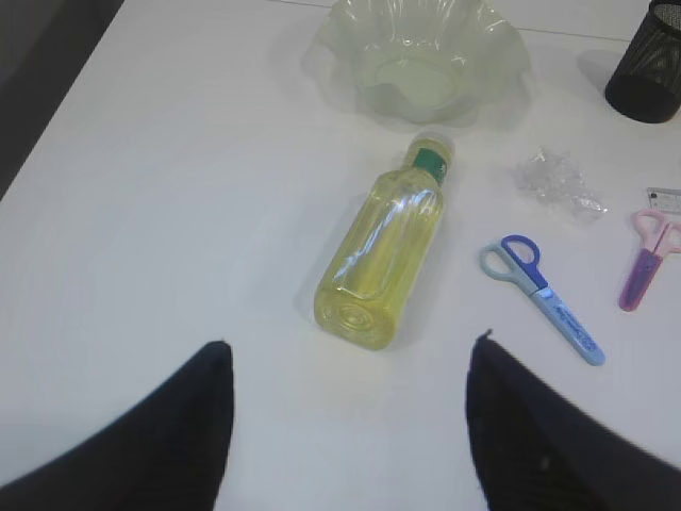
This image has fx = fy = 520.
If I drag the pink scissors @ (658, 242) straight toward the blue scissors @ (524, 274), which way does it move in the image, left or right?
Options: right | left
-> left
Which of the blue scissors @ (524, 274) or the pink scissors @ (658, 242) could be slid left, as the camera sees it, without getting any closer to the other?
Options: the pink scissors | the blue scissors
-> the blue scissors
